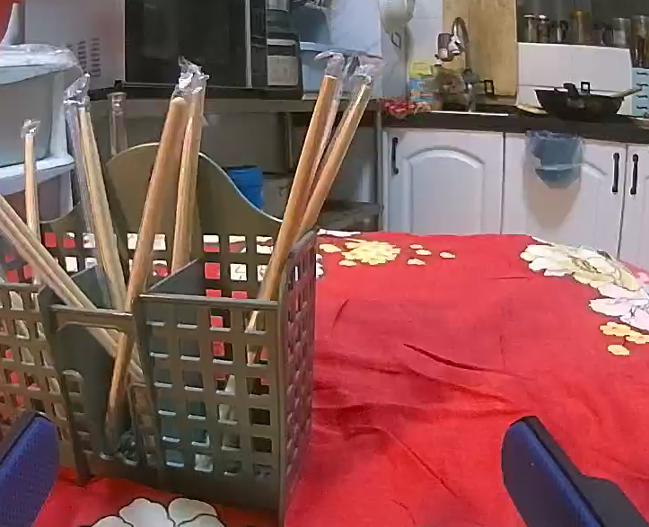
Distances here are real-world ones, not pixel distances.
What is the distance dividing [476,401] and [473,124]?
1.553 meters

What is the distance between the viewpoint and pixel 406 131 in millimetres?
1805

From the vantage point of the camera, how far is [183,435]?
228mm

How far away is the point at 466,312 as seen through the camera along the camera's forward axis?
0.444 metres

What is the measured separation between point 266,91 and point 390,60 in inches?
41.15

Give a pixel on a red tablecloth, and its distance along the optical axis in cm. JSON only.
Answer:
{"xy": [510, 362], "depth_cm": 35.2}

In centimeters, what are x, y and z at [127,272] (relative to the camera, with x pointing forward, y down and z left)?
(28.2, 0.5, 10.5)

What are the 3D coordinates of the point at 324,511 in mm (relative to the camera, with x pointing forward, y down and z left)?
(231, 111, -1)

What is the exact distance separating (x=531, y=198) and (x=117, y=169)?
160.2 cm

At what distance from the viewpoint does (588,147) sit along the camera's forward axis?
1549mm

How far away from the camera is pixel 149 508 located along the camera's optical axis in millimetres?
215

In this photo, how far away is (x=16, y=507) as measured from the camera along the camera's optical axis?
0.273 feet

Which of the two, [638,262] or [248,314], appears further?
[638,262]

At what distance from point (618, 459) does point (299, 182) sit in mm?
213

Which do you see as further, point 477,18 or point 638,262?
point 477,18

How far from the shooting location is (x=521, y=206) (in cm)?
169.1

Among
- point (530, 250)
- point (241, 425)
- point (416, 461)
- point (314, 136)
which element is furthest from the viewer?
point (530, 250)

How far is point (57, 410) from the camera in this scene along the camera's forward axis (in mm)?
239
